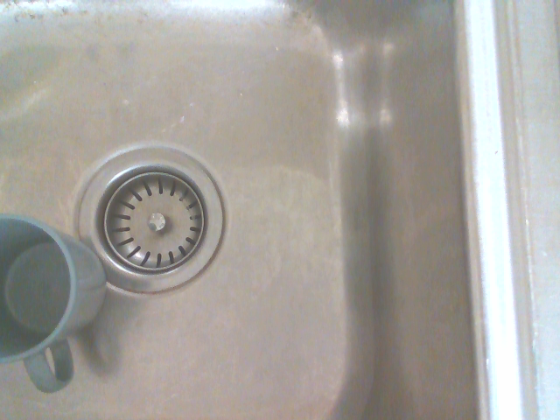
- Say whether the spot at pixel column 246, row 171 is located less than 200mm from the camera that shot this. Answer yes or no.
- no
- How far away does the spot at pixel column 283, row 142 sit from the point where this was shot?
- 40.5cm
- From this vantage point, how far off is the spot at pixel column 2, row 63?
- 40.6cm
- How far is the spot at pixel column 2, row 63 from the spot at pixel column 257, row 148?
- 20.4cm
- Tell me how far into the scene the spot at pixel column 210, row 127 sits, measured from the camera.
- 40.4cm
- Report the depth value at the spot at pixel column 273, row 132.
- 40.6cm
